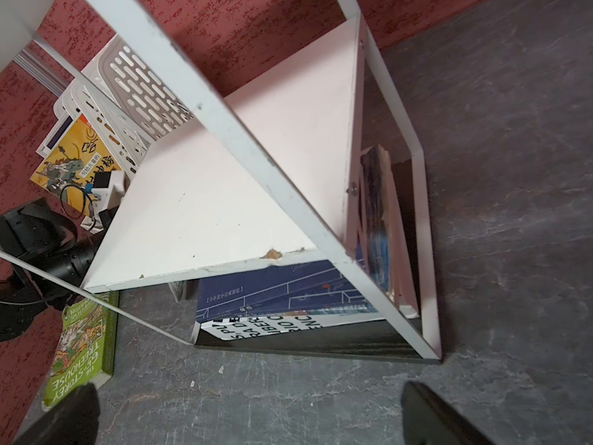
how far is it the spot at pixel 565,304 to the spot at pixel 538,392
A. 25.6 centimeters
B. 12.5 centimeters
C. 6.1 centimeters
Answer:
C
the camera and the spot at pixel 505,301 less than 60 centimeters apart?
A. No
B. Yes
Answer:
B
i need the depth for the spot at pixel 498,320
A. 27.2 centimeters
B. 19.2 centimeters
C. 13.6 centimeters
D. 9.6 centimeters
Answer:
A
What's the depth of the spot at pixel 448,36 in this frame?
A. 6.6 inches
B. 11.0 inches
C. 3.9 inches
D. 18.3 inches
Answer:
D
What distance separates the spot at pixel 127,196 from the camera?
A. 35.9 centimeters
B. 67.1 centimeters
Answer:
A
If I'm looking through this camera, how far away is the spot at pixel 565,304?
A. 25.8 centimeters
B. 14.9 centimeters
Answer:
A
